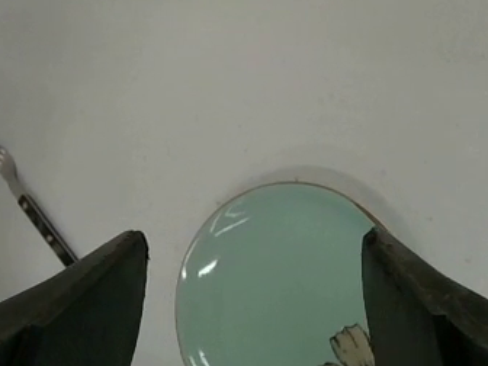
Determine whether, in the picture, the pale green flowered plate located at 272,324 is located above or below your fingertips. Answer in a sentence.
In the picture, the pale green flowered plate located at 272,324 is below the fingertips.
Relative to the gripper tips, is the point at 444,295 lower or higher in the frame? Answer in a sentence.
The point at 444,295 is lower in the frame.
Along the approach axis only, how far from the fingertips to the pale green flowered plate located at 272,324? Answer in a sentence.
In the gripper's forward direction, the gap from the tips to the pale green flowered plate located at 272,324 measures 102 mm.
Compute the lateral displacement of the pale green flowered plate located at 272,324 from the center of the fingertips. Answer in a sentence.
Compared with the fingertips, the pale green flowered plate located at 272,324 sits off to the side by 5 mm right.
